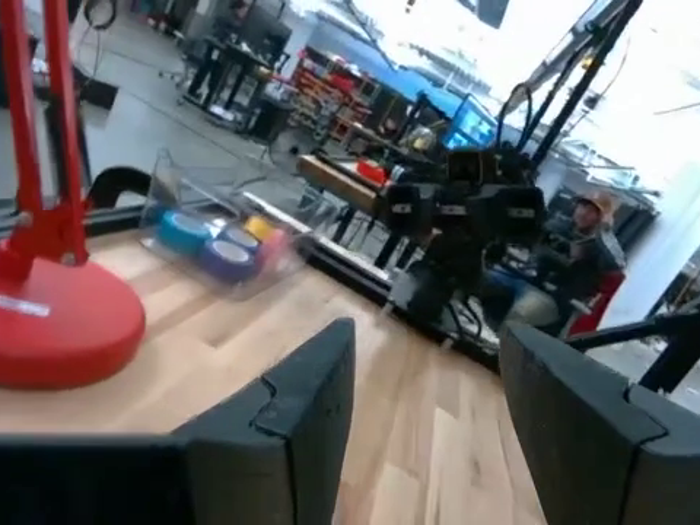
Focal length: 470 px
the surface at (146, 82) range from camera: 519.4 centimetres.
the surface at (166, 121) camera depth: 477.3 centimetres.
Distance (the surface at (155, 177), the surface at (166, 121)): 470.1 centimetres.
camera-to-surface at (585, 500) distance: 6.7 centimetres.
